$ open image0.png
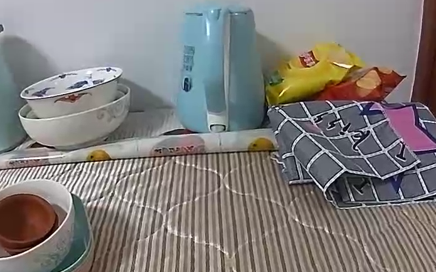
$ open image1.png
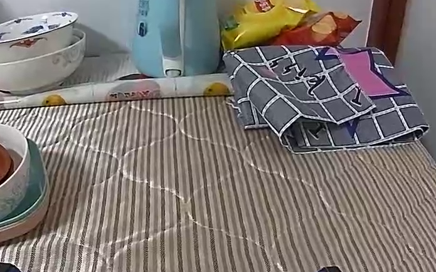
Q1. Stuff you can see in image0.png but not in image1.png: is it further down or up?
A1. Up.

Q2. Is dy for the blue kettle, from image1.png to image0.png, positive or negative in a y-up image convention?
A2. Negative.

